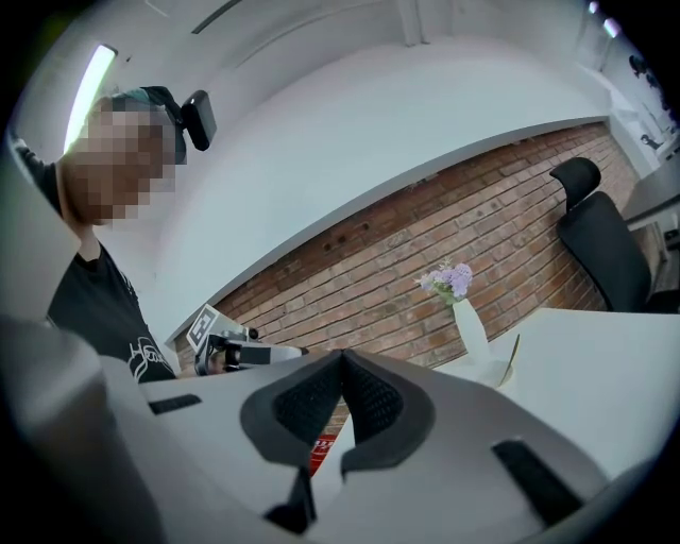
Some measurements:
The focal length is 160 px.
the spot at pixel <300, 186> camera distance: 66.2cm.
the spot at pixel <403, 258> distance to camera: 60.9cm.
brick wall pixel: <351, 267>
